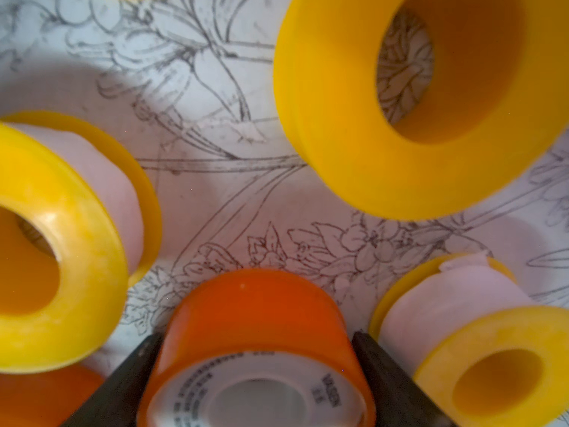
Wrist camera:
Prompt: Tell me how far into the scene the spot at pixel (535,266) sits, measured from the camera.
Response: 4.1 in

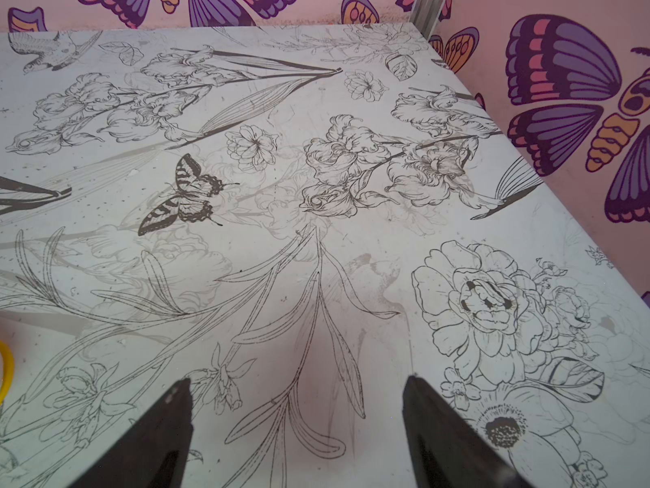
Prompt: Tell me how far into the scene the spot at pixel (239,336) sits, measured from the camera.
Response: 7.3 in

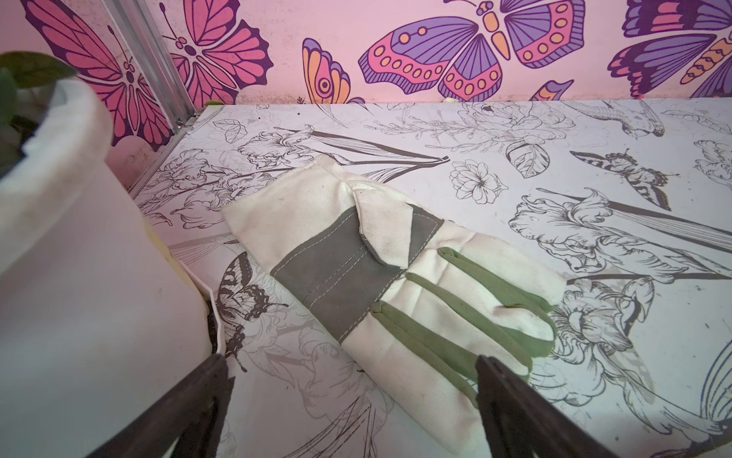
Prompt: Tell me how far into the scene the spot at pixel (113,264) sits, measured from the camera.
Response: 3.7 in

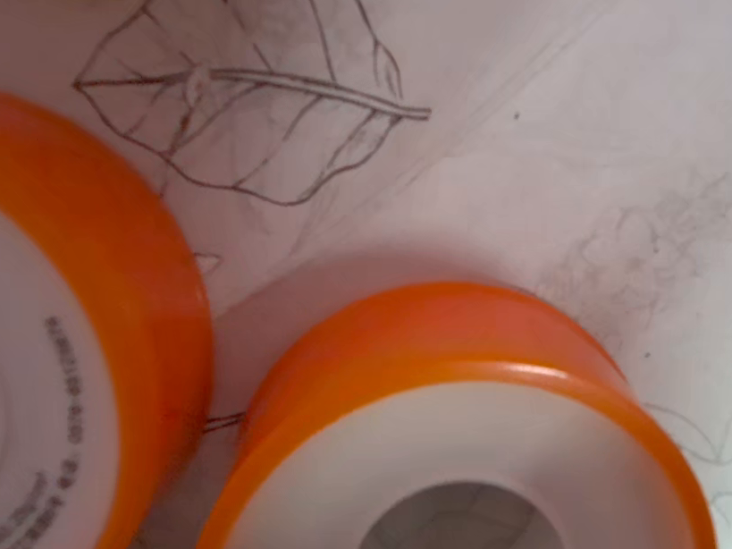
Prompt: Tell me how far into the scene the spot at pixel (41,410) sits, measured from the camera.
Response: 3.2 in

